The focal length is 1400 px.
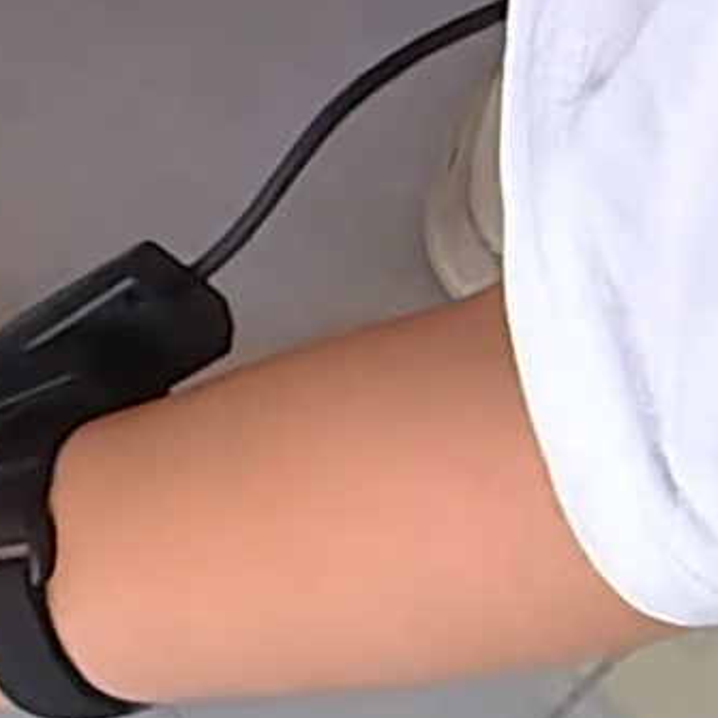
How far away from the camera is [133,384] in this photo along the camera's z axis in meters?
0.323

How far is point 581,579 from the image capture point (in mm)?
226

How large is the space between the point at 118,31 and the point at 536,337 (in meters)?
0.323

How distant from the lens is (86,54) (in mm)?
490

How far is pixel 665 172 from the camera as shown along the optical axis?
0.194 metres

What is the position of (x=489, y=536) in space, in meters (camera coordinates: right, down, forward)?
(0.020, 0.027, 0.229)

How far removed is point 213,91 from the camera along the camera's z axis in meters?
0.493

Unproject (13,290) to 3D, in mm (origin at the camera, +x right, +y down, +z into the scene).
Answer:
(-117, -23, 466)

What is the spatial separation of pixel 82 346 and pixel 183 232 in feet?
0.548

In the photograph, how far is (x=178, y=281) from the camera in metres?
0.326

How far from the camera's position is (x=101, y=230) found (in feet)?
1.562

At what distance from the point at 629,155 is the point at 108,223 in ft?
1.018

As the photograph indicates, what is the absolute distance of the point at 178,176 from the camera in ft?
1.588

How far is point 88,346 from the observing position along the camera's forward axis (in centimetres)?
31.5

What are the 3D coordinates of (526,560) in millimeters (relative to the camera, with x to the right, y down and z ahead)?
(25, 31, 228)

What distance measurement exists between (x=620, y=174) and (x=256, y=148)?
0.308 meters
